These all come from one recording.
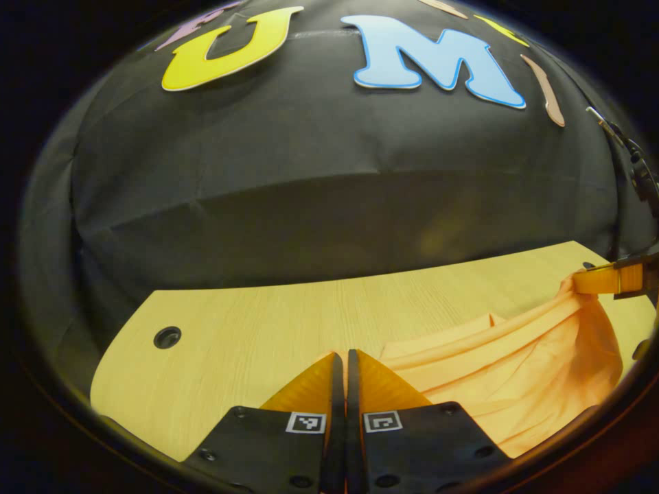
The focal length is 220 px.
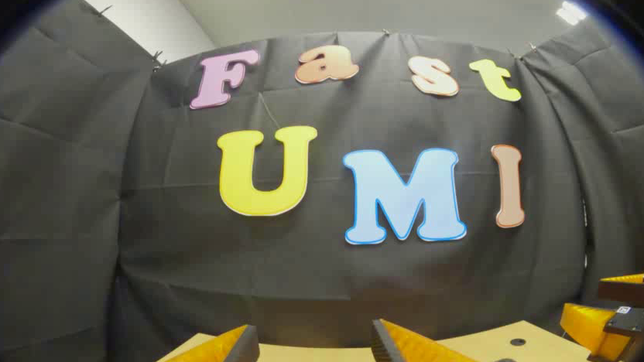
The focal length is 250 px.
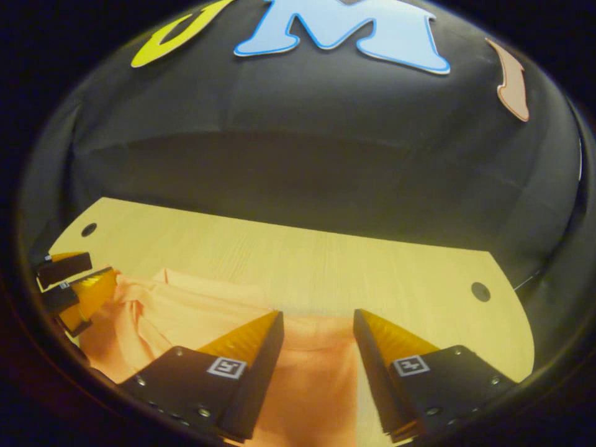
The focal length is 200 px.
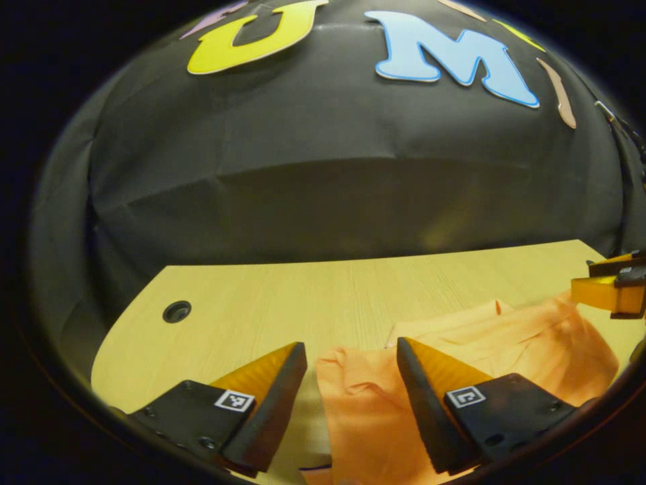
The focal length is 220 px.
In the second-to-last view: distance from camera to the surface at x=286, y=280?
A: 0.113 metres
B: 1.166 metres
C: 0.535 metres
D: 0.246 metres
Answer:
D
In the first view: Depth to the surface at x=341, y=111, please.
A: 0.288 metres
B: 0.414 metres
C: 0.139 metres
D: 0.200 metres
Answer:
A
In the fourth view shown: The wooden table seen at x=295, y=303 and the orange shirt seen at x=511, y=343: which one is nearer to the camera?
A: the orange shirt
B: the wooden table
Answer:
A
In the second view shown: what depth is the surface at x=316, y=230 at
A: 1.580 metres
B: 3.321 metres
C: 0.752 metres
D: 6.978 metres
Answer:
C
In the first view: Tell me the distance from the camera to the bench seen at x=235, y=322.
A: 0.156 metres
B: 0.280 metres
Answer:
B
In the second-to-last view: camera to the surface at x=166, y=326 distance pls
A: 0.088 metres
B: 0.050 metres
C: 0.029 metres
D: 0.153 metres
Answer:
D
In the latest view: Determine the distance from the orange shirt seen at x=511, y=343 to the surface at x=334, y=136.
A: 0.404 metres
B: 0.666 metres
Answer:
A
